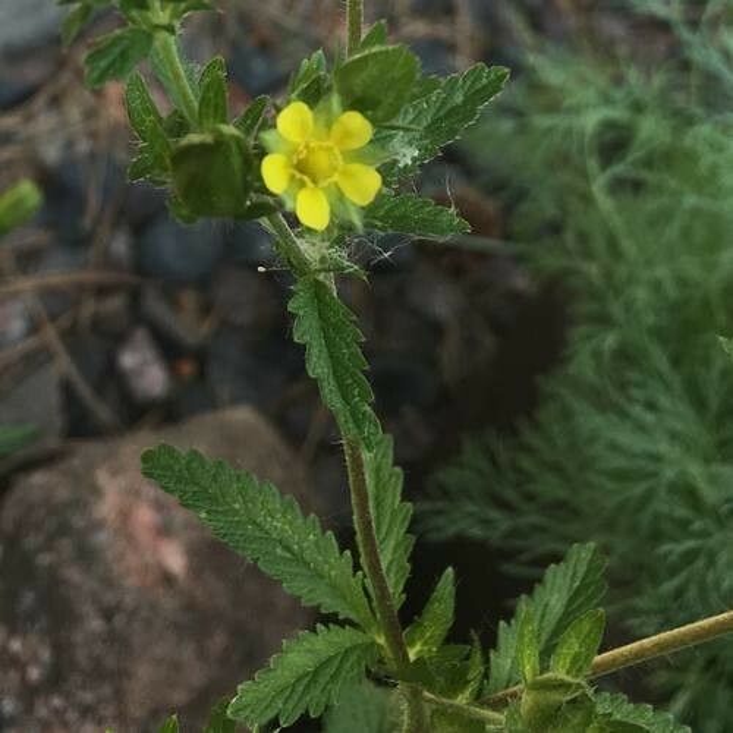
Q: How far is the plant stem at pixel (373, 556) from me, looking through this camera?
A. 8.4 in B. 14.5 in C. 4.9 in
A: A
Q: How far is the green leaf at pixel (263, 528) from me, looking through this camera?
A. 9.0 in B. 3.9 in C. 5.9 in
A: A
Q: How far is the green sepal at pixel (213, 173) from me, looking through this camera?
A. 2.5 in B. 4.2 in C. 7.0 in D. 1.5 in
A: C
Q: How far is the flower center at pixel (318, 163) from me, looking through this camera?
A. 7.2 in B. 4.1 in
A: A
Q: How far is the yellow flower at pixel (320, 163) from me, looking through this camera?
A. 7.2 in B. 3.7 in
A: A
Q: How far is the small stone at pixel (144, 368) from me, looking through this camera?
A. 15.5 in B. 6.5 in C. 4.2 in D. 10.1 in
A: A
